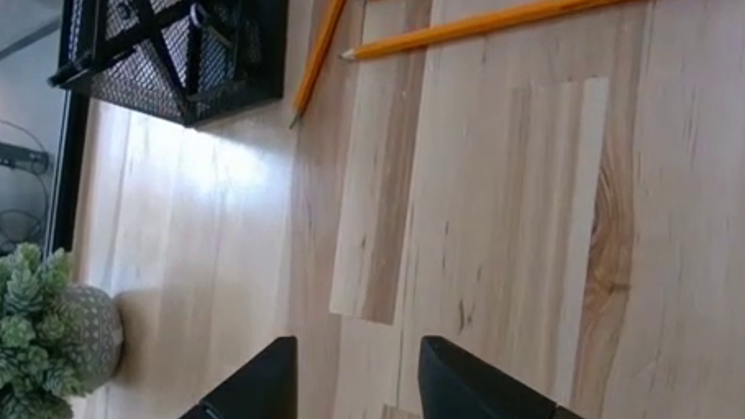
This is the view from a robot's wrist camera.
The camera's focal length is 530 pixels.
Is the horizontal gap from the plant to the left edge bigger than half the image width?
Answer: no
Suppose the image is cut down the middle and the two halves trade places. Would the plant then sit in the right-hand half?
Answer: yes
